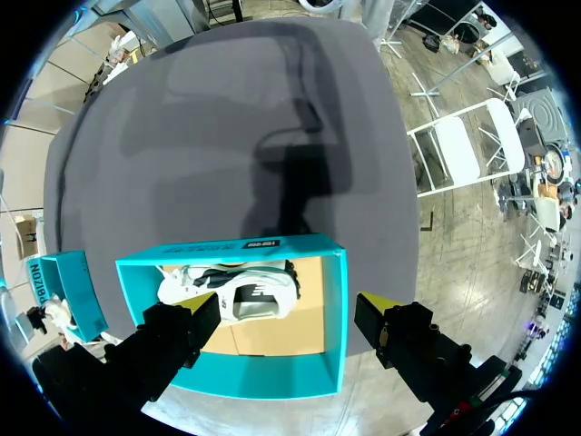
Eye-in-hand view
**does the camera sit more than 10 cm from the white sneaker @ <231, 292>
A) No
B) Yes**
B) Yes

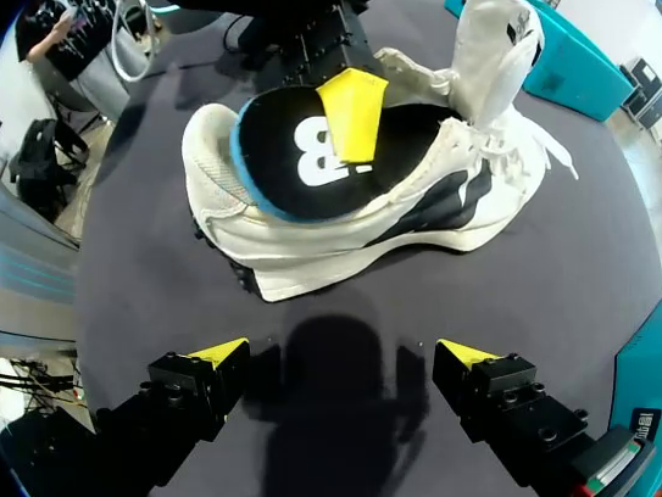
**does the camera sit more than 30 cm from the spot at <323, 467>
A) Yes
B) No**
B) No

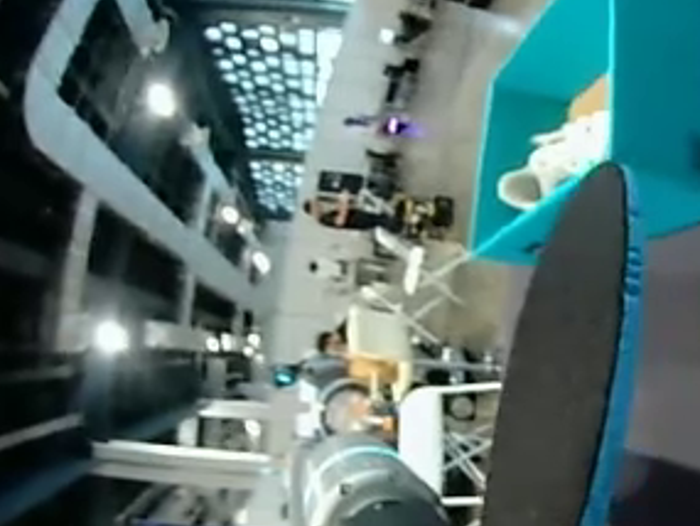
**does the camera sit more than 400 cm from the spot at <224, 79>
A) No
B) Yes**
B) Yes

